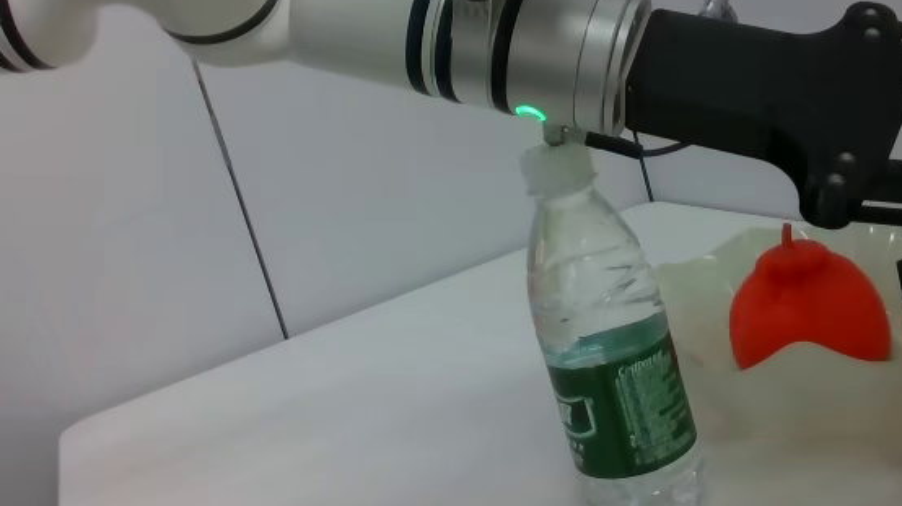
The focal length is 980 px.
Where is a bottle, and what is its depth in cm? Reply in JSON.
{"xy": [598, 314], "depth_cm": 42.3}
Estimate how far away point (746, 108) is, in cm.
34.9
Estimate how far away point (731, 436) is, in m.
0.507
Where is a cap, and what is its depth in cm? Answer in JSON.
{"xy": [559, 171], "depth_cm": 42.3}
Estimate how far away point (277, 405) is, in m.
0.731
